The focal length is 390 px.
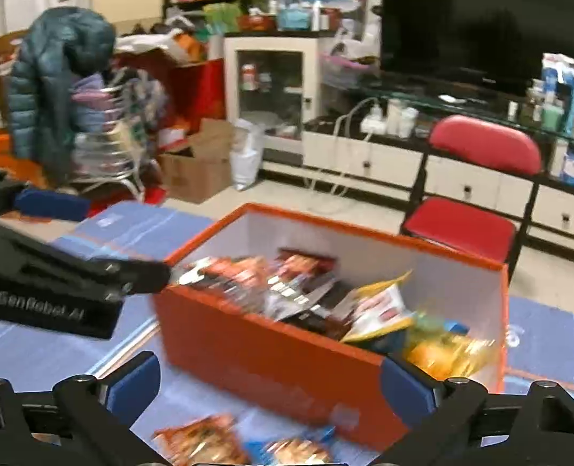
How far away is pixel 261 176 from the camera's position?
1.839m

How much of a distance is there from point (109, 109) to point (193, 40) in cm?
61.9

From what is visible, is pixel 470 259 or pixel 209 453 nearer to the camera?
pixel 209 453

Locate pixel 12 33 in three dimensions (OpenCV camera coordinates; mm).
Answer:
(-1423, -1091, 1537)

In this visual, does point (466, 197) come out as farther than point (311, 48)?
No

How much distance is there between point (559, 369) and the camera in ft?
1.135

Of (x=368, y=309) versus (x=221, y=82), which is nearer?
(x=368, y=309)

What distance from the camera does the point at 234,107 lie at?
1.880 meters

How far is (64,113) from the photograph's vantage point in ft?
4.134

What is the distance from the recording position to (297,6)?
155.2 cm

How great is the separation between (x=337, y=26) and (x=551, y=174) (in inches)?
43.70

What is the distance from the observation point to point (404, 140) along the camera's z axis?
1463mm

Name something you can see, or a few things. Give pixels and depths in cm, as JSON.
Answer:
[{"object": "yellow packet", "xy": [447, 352], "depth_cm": 27.3}, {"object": "box", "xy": [265, 357], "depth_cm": 28.4}]

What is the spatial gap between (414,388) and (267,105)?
1874mm

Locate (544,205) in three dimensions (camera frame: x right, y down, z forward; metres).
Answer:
(0.952, -0.119, 1.257)

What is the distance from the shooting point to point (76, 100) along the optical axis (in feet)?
4.181

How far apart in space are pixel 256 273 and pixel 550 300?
118.6 cm

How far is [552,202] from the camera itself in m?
1.234
